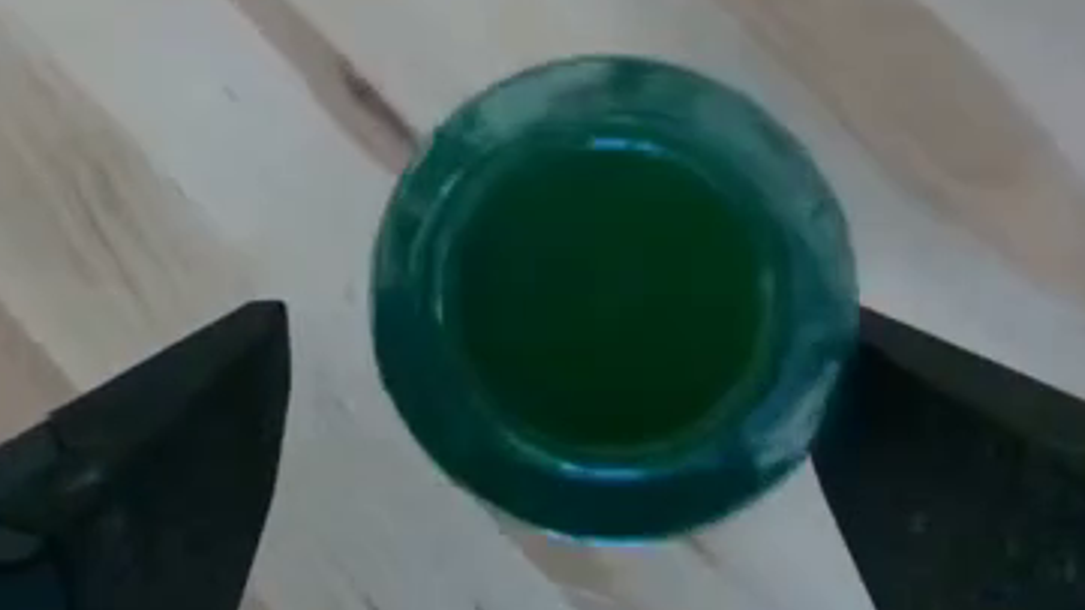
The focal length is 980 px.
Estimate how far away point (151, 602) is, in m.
0.068
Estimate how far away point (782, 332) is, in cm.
7.9
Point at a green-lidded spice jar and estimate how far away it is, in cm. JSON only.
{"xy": [611, 295], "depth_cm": 8.1}
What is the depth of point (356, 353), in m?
0.195
